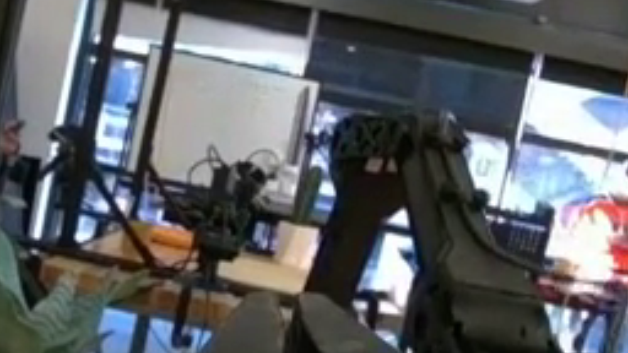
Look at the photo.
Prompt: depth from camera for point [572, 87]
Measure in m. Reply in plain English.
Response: 4.59 meters, roughly.

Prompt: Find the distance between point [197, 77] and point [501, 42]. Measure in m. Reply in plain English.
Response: Just about 1.81 meters.

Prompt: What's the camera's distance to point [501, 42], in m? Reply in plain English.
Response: It's roughly 4.59 meters from the lens.

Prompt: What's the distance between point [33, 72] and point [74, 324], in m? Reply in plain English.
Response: Around 3.33 meters.

